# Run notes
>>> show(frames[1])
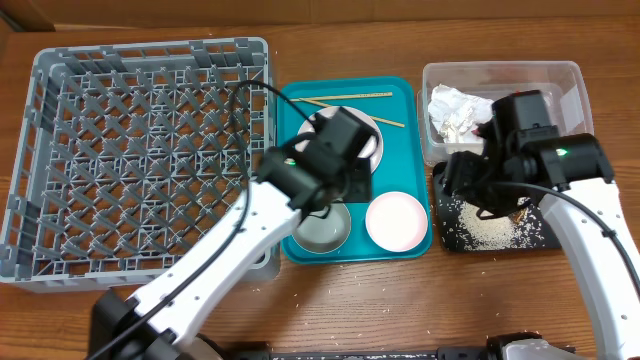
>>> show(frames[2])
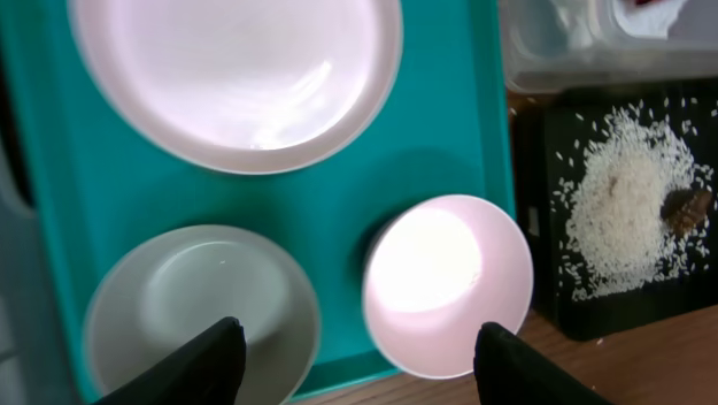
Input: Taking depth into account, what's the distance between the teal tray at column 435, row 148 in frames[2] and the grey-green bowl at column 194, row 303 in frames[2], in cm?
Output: 19.8
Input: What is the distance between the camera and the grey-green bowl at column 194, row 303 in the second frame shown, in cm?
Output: 24.1
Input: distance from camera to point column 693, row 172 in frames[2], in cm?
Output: 33.7
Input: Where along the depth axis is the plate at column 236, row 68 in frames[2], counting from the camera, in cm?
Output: 23.9
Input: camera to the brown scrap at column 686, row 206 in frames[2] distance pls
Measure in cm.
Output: 31.3
